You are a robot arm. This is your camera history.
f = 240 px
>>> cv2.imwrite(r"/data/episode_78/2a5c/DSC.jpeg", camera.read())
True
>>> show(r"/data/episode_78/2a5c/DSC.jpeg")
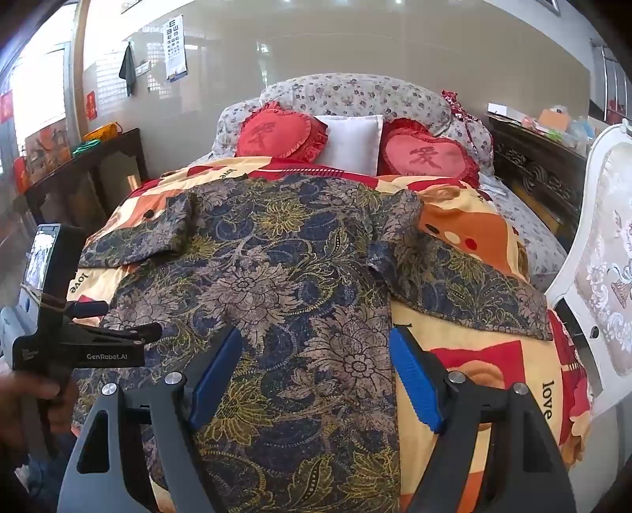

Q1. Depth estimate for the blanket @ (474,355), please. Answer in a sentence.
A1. The blanket @ (474,355) sits 262 mm from the camera.

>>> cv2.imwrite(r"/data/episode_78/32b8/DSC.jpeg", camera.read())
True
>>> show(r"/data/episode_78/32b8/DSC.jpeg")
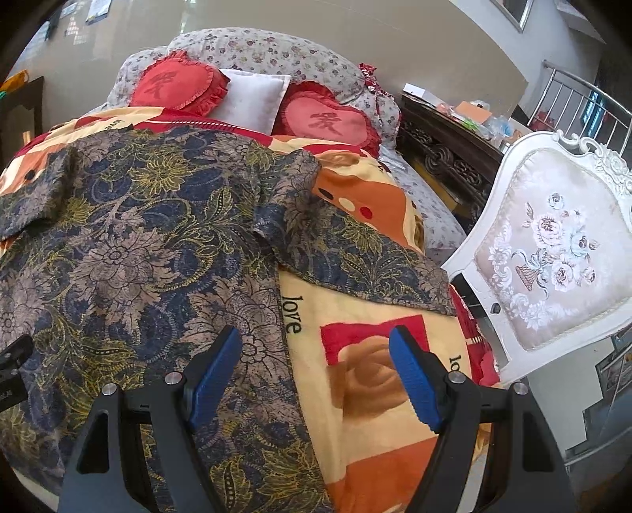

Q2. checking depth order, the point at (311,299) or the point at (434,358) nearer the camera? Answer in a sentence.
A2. Looking at the point at (311,299) and the point at (434,358), the camera sits closer to the point at (434,358).

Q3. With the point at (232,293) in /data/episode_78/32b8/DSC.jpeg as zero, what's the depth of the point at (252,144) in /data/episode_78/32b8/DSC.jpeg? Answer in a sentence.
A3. Relative to the camera, the point at (252,144) in /data/episode_78/32b8/DSC.jpeg is deeper than the point at (232,293) in /data/episode_78/32b8/DSC.jpeg by 141 mm.

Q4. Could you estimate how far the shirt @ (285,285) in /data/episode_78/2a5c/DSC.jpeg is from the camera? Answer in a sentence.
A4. From where the picture was taken, the shirt @ (285,285) in /data/episode_78/2a5c/DSC.jpeg is about 336 mm away.

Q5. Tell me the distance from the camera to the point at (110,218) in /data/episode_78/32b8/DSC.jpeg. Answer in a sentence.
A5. The distance between the camera and the point at (110,218) in /data/episode_78/32b8/DSC.jpeg comes out to 241 mm.

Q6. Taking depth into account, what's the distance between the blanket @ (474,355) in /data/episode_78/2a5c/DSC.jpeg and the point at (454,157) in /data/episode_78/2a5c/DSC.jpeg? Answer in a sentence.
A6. The actual distance between the blanket @ (474,355) in /data/episode_78/2a5c/DSC.jpeg and the point at (454,157) in /data/episode_78/2a5c/DSC.jpeg is close to 828 mm.

